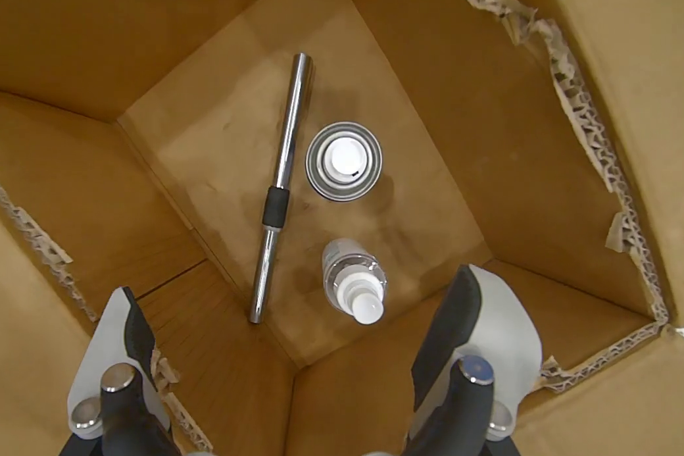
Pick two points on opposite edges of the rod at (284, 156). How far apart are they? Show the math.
Real size ≈ 23.1 cm
Edges: (254, 322), (304, 53)
Apparent size = sqrt((304 - 254)^2 + (322 - 53)^2) = 274 px
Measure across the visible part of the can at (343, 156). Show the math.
Real size ≈ 4.5 cm
Edges: (343, 121), (343, 201)
Apparent size = 201 - 121 = 80 px
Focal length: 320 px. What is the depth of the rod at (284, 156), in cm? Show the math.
Depth = focal length * real size / apparent size = 320 * 23.1 / 274 = 27.0 cm
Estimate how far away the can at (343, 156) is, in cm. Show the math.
Depth = focal length * real size / apparent size = 320 * 4.5 / 80 = 18.0 cm
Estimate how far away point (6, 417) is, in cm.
14.6
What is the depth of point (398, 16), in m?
0.199
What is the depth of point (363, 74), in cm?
25.5
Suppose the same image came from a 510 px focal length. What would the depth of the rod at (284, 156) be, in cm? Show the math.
Depth = focal length * real size / apparent size = 510 * 23.1 / 274 = 43.0 cm
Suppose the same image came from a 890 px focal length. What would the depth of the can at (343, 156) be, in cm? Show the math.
Depth = focal length * real size / apparent size = 890 * 4.5 / 80 = 50.1 cm
